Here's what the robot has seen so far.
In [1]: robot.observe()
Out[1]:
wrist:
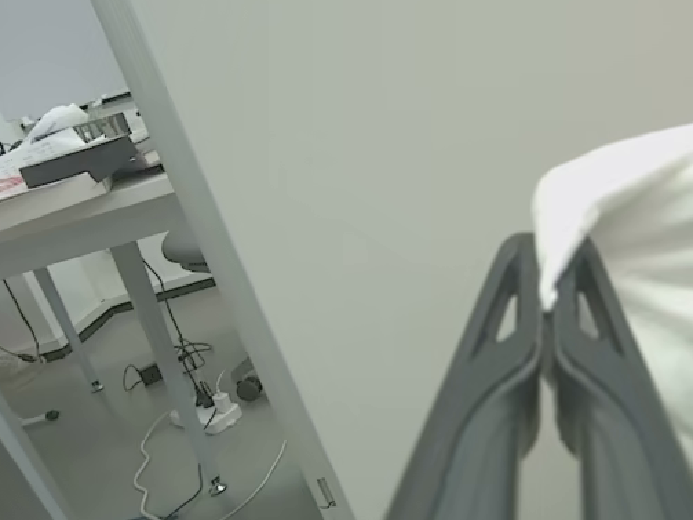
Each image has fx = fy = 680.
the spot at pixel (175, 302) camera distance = 320.4 cm
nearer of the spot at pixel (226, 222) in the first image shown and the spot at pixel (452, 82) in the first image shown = the spot at pixel (452, 82) in the first image shown
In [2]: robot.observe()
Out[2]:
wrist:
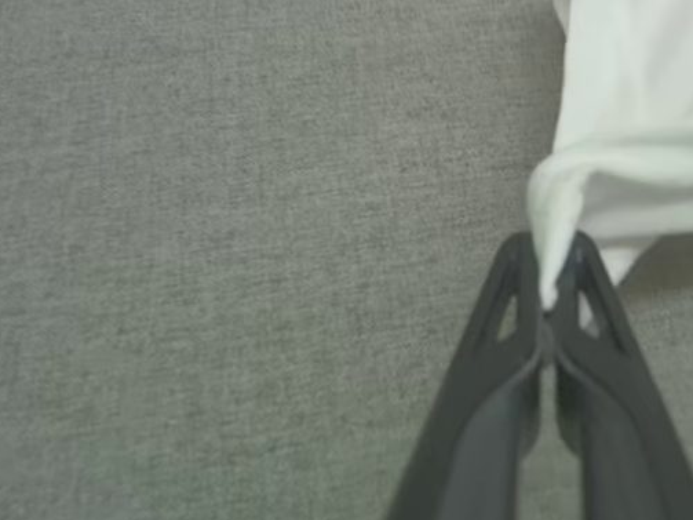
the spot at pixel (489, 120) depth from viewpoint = 15.8 cm
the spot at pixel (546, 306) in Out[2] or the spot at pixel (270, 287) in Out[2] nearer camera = the spot at pixel (546, 306) in Out[2]
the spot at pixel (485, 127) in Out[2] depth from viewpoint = 15.7 cm
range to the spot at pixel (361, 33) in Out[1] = 44.9 cm
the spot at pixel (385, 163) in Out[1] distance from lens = 49.4 cm
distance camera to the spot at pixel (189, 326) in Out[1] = 276.3 cm
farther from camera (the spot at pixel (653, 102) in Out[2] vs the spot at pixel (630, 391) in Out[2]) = the spot at pixel (653, 102) in Out[2]
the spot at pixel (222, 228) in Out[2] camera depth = 15.6 cm
